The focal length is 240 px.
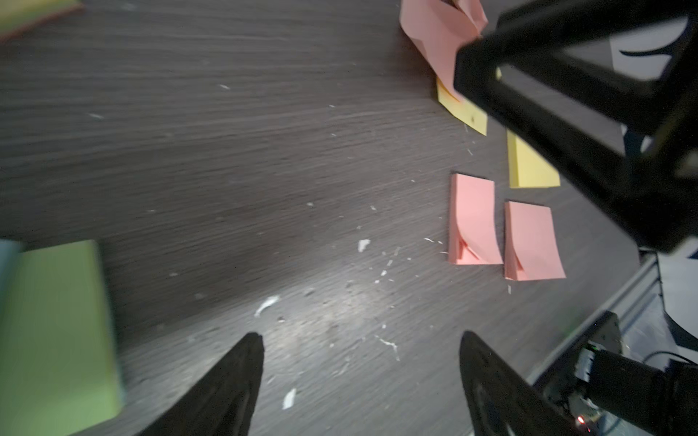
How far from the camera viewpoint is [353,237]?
0.588 ft

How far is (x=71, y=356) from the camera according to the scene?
0.107 m

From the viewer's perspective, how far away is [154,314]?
0.126 m

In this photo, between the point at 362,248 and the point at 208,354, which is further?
the point at 362,248

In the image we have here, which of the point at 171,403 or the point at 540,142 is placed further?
the point at 171,403

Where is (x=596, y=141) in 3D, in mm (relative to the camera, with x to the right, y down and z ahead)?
(67, -18, 67)

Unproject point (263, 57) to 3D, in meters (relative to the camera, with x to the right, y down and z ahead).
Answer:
(-0.058, -0.090, 0.153)

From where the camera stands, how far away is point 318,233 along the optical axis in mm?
167

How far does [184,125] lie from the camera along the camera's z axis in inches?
5.26

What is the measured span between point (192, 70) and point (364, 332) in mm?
191

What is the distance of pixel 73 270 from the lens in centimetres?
11.3

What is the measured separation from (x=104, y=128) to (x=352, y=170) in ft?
0.445

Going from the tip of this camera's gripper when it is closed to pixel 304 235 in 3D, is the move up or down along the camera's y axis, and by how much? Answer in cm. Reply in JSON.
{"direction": "up", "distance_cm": 3.4}

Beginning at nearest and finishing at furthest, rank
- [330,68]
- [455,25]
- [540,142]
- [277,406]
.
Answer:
[540,142]
[277,406]
[330,68]
[455,25]

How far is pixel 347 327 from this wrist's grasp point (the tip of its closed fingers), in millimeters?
85

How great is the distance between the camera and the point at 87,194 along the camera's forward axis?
0.379 feet

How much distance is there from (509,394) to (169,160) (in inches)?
6.73

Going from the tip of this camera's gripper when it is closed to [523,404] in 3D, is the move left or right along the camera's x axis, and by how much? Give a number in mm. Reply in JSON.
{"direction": "right", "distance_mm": 43}

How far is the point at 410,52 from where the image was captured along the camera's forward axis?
208 mm

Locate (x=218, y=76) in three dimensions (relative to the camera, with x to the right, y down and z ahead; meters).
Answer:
(-0.080, -0.073, 0.142)

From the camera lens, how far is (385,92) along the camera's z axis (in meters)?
0.196

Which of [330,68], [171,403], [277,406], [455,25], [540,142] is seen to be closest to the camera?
[540,142]

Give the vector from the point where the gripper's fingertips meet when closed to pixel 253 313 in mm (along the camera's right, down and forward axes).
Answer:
(-62, 8, 52)

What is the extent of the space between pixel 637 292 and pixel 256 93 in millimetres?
665

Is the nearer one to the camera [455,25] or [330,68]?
[330,68]

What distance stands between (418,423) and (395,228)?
0.154 m

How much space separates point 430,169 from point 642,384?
314 millimetres
